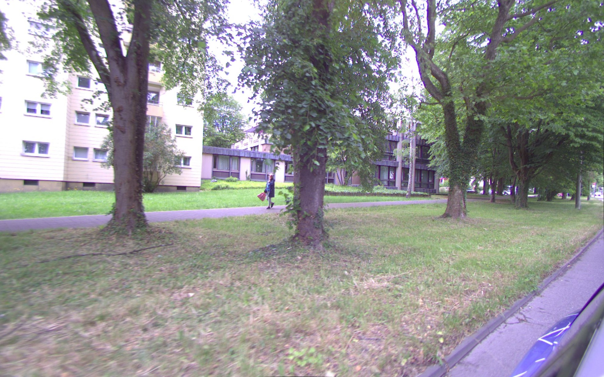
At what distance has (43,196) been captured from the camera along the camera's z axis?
16938 millimetres

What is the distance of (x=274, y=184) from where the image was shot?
15477 millimetres

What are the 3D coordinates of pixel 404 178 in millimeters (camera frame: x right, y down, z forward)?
(13903, -742, 40662)

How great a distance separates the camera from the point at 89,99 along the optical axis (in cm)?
781

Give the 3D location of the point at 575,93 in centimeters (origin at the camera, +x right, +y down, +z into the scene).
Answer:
(1090, -345, 1226)

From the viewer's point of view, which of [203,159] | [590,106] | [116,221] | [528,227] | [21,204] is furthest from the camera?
[203,159]

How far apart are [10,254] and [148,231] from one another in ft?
7.85

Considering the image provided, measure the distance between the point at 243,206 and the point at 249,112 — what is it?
11.0 meters

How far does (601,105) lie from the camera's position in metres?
17.2

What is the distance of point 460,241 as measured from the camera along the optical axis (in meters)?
7.80

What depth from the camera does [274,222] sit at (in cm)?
1074

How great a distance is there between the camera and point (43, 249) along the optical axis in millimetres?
5813

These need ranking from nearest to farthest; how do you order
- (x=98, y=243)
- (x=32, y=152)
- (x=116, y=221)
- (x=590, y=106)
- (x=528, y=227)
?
(x=98, y=243) → (x=116, y=221) → (x=528, y=227) → (x=590, y=106) → (x=32, y=152)

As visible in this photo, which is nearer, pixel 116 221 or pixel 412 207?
pixel 116 221

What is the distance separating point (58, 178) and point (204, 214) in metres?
16.2

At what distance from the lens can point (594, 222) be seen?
43.2 ft

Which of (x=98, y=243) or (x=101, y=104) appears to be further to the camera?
(x=101, y=104)

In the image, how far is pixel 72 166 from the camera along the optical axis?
76.4 feet

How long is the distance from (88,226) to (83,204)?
6.28m

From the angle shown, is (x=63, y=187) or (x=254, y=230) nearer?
(x=254, y=230)

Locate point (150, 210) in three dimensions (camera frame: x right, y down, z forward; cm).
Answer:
(-594, 99, 1254)

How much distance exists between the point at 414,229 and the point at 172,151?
19380mm

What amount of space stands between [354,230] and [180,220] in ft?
18.0
